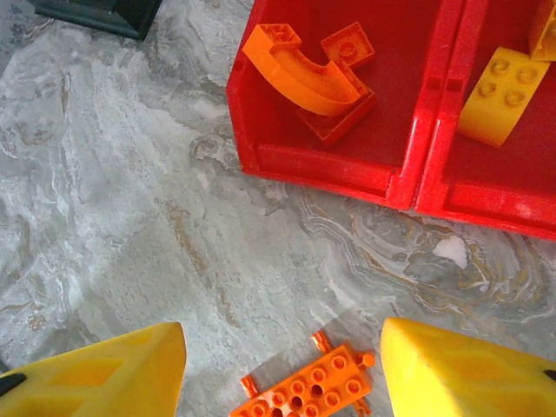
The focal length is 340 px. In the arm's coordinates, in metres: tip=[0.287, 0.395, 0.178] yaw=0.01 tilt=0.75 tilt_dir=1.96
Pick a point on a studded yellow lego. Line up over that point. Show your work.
Studded yellow lego: pixel (543, 28)
Spot straight below the gripper: (355, 309)
Offset right in the image ≈ 0.124 m
Offset up in the image ≈ 0.159 m
Image right, in the arm's axes = (cos(yaw), sin(yaw)) = (cos(0.01), sin(0.01)) = (1.000, 0.010)
Image up, in the arm's axes = (-sin(yaw), cos(yaw)) = (-0.010, 1.000)
Move = offset right × image right + offset up × image up = 0.124 × (1.000, 0.010) + 0.159 × (-0.010, 1.000) = (0.122, 0.160) m
New position = tip + move = (0.287, 0.395) + (0.122, 0.160) = (0.409, 0.555) m
Distance to move = √(0.122² + 0.160²) = 0.201 m
Already lined up (within 0.02 m)? 0.201 ≥ 0.02, so no
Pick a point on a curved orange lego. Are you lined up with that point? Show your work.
Curved orange lego: pixel (325, 90)
Spot straight below the gripper: (355, 309)
Offset right in the image ≈ -0.002 m
Offset up in the image ≈ 0.133 m
Image right, in the arm's axes = (cos(yaw), sin(yaw)) = (cos(0.01), sin(0.01)) = (1.000, 0.010)
Image up, in the arm's axes = (-sin(yaw), cos(yaw)) = (-0.010, 1.000)
Move = offset right × image right + offset up × image up = -0.002 × (1.000, 0.010) + 0.133 × (-0.010, 1.000) = (-0.003, 0.133) m
New position = tip + move = (0.287, 0.395) + (-0.003, 0.133) = (0.284, 0.528) m
Distance to move = √((-0.003)² + 0.133²) = 0.133 m
Lined up (within 0.02 m)? 0.133 ≥ 0.02, so no
